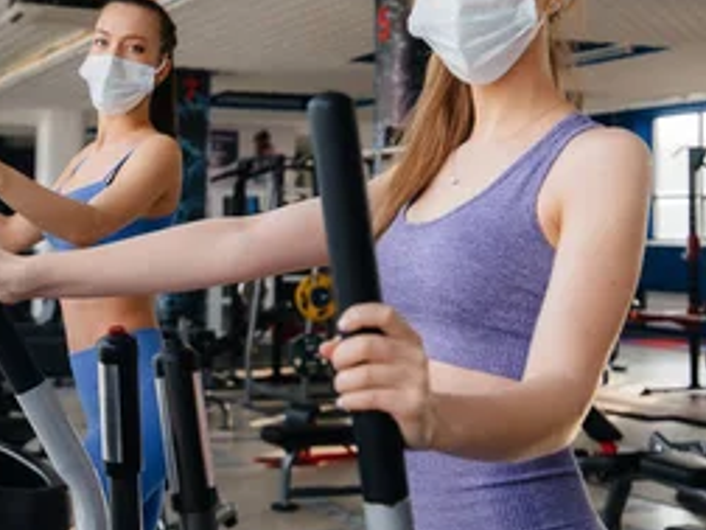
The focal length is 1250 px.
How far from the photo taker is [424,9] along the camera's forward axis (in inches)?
49.1

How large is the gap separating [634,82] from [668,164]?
373 cm

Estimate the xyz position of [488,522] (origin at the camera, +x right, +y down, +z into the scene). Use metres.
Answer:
(0.12, 0.23, 1.10)

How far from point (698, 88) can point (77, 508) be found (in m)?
13.0

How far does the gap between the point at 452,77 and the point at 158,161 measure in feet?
3.07

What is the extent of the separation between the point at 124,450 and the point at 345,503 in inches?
190

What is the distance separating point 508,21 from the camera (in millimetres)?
1225

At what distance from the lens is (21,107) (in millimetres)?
14569

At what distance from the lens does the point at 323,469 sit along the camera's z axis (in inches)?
265

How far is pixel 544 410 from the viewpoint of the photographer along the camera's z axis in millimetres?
935

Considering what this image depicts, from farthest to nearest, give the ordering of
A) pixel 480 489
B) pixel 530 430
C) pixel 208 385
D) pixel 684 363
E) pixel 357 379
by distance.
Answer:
1. pixel 684 363
2. pixel 208 385
3. pixel 480 489
4. pixel 530 430
5. pixel 357 379

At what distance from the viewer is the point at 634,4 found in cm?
796

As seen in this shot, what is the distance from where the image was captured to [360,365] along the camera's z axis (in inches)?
29.2

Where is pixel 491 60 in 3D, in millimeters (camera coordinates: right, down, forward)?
(139, -206, 1246)

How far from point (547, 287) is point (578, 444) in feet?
20.9

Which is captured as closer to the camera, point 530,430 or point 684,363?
point 530,430

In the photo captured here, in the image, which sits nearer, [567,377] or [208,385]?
[567,377]

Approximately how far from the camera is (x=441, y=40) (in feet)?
4.06

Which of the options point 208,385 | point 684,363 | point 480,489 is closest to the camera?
point 480,489

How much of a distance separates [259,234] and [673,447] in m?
3.46

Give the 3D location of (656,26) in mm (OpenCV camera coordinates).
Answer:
(2186, -1715, 8919)

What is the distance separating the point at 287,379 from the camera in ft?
34.1
